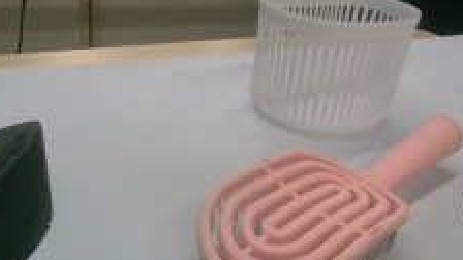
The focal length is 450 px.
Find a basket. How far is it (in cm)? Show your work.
Location: (333, 56)
Opposite edges: (258, 14), (403, 63)
Span in the image = √((403 − 258)² + (63 − 14)²) = 153 px
Physical span ≈ 11.9 cm
Depth = focal length × physical span ÷ span in the image = 450 × 11.9 ÷ 153 = 35.0 cm
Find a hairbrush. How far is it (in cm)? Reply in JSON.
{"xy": [302, 219], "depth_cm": 21.1}
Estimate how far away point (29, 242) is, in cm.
8.1
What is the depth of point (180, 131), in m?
0.343
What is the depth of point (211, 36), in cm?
182.0
